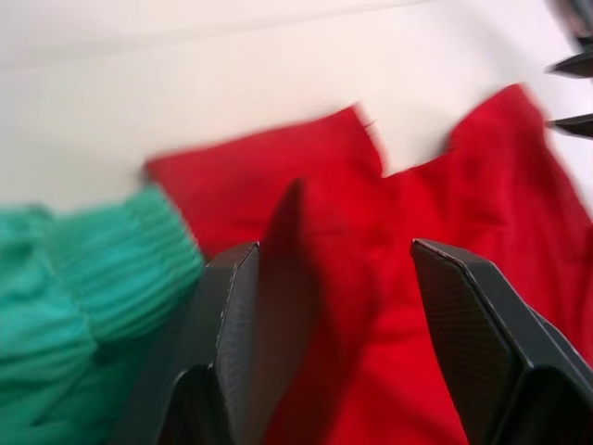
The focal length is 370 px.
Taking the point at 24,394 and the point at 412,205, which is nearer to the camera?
the point at 24,394

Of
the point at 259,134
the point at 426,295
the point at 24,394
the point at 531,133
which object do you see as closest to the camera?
the point at 24,394

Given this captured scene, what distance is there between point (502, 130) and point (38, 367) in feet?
0.945

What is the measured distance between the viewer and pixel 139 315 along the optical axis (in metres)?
0.073

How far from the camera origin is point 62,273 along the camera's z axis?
0.069 m

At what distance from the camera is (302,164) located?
6.11 inches

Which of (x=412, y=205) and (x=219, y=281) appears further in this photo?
(x=412, y=205)

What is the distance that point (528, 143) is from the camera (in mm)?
261

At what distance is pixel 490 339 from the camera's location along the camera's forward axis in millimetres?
62

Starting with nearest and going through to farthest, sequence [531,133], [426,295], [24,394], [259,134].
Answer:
1. [24,394]
2. [426,295]
3. [259,134]
4. [531,133]

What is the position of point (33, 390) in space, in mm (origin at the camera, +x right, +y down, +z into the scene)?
(-44, 29, 61)

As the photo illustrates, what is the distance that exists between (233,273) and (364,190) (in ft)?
0.370

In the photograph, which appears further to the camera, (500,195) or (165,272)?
(500,195)

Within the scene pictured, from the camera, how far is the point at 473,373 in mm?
67

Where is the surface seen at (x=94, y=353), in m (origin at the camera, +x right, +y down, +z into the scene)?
(-0.039, 0.026, 0.070)

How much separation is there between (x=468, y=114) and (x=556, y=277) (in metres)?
0.128

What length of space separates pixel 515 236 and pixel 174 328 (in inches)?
8.75

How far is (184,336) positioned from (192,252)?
1.05 inches

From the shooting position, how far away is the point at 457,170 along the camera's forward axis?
0.214 m

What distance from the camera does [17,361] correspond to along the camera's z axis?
0.198ft

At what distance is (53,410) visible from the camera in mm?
63

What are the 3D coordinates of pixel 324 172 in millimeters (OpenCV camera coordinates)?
(13, -21, 160)
